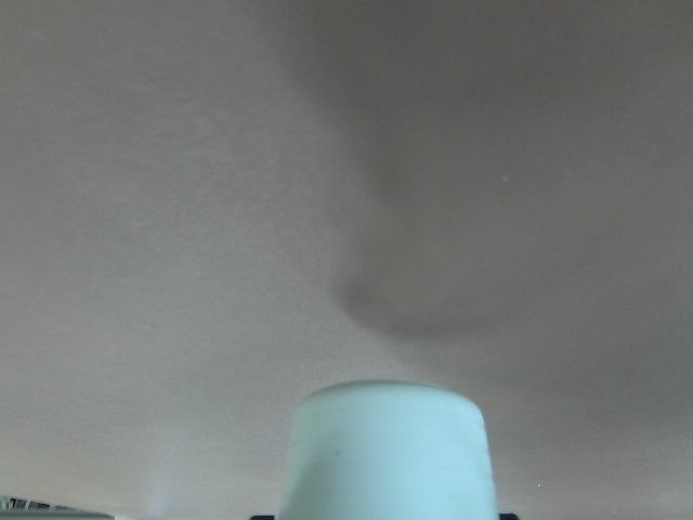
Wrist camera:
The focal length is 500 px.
Depth estimate for the spot at (667,155), please.
=> Approximately 9.2 centimeters.
Which lies at the greater depth: the spot at (57,358) or the spot at (259,262)?
=> The spot at (57,358).
The spot at (178,17) or the spot at (443,472), farther from camera?
=> The spot at (443,472).
How far away from the viewer does the spot at (461,255) sit?
=> Approximately 12.3 centimeters.
What is the distance between the camera and the spot at (543,436)?
=> Approximately 26.9 centimeters.
